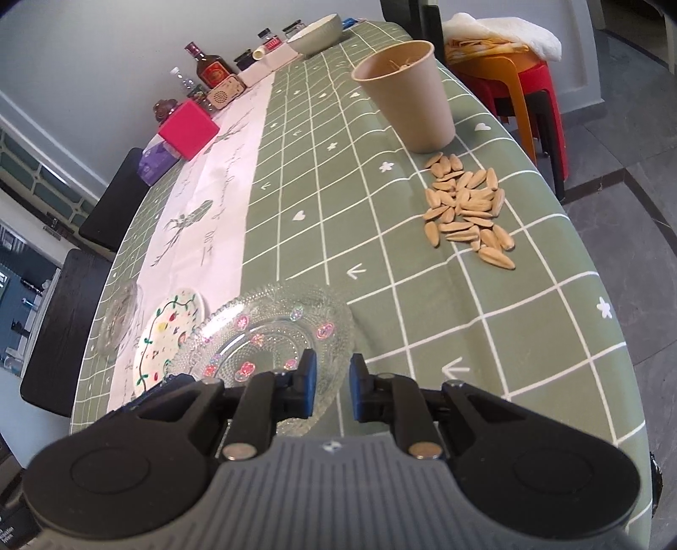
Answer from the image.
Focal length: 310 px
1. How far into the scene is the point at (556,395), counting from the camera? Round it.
about 0.12 m
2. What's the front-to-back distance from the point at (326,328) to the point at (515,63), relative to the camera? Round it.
about 0.37 m
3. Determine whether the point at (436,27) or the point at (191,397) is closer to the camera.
the point at (191,397)
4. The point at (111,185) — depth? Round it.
about 0.80 m
